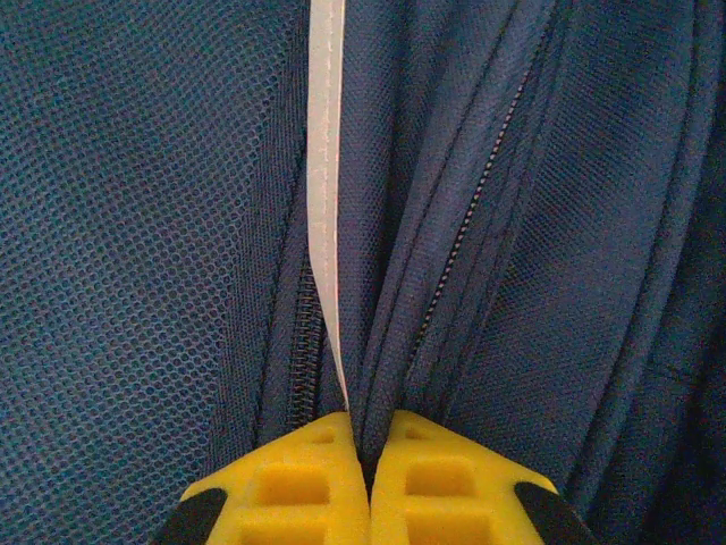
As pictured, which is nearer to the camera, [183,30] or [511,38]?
[511,38]

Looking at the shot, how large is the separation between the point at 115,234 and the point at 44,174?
2.1cm

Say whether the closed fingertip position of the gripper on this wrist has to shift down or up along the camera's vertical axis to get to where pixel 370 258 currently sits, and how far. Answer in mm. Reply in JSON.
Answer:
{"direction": "up", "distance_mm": 37}

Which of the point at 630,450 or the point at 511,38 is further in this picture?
the point at 630,450

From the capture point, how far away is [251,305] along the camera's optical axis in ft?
0.347

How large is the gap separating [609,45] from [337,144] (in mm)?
86

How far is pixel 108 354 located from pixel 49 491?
1.16 inches

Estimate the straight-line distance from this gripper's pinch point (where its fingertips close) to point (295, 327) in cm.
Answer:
2.9

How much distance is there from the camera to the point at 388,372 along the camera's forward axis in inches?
3.06

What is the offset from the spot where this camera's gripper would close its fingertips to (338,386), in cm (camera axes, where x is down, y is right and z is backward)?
(-1.0, -0.7, -0.2)

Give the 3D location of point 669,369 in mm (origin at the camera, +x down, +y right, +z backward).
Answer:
(27, 82, -119)

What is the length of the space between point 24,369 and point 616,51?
0.163m

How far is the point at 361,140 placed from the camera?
0.270 ft

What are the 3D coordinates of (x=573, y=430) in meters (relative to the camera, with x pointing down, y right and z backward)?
(0.039, 0.050, -0.106)

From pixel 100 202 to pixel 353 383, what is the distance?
0.245ft

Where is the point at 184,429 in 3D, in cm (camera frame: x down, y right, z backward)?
(3.6, -4.1, -10.0)

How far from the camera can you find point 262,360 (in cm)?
10.4

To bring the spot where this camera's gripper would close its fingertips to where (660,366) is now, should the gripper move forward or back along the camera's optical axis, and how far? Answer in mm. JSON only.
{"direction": "forward", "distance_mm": 26}

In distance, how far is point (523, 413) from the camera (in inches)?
4.16

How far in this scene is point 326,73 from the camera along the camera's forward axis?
79mm

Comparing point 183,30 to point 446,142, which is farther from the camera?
point 183,30

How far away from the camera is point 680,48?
0.119m

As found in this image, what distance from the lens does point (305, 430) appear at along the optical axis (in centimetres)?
8.3

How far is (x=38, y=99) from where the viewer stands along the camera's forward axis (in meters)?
0.105

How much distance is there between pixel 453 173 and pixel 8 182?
9.9 centimetres
